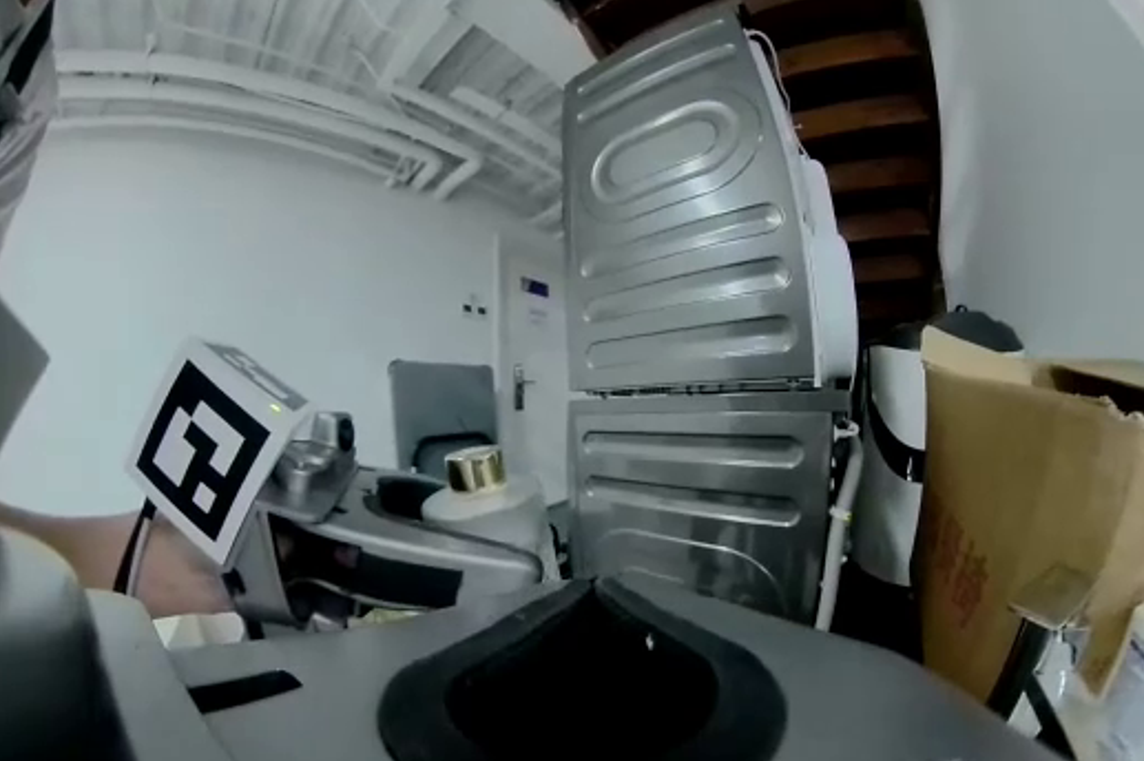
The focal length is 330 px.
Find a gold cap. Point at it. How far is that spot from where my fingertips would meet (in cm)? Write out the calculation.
Where the fingertips would meet: at (569, 573), depth ≈ 10.7 cm
Gold cap: at (476, 470), depth ≈ 16.4 cm
Ahead = object depth - fingertip depth = 16.4 - 10.7 = 5.7 cm
Right of the fingertips ≈ -5.1 cm
Down from the fingertips ≈ -2.6 cm
Distance = sqrt(ahead^2 + right^2 + down^2) = sqrt(5.7^2 + (-5.1)^2 + (-2.6)^2) = 8.1 cm
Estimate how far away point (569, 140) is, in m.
0.651
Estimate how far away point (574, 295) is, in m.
0.670
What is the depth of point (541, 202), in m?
2.364
